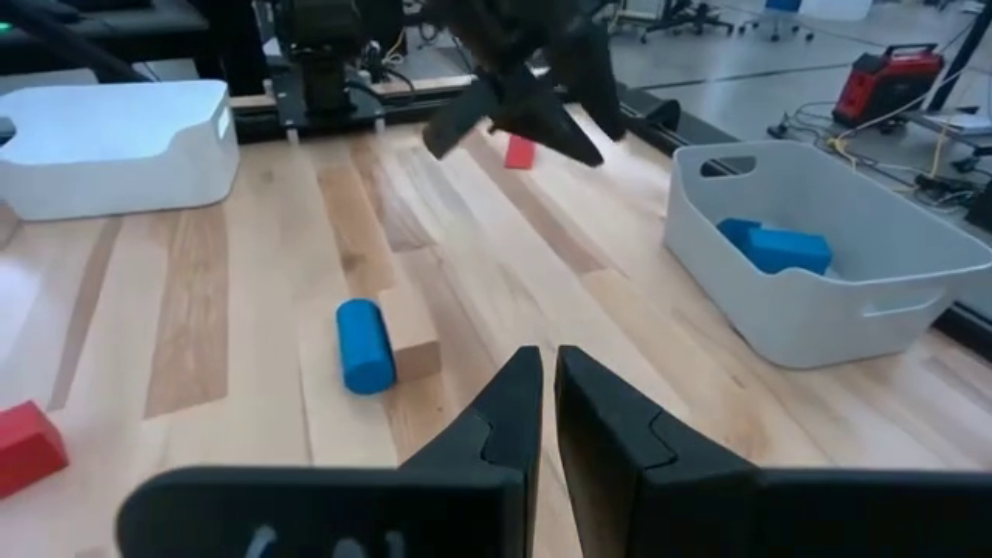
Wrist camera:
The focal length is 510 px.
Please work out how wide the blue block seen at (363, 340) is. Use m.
Approximately 0.030 meters.

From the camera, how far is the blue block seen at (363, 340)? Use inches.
12.3 inches from the camera.

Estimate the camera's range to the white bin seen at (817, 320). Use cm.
Looks like 30.8 centimeters.

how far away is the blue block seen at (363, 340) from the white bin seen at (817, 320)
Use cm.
Somewhere around 28.0 centimeters.

